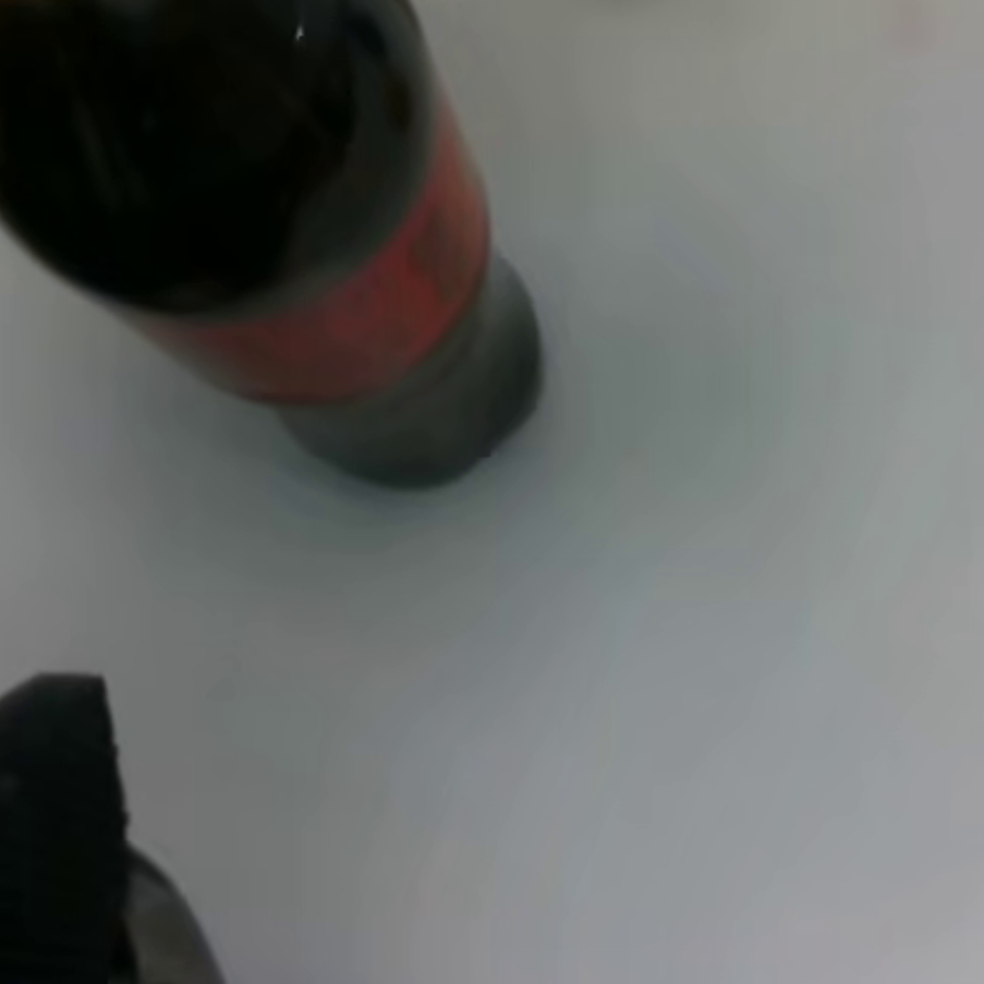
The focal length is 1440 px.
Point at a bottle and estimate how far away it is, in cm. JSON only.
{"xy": [199, 113], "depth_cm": 16.4}
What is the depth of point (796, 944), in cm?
32.5
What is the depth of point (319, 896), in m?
0.326
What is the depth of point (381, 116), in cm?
18.1
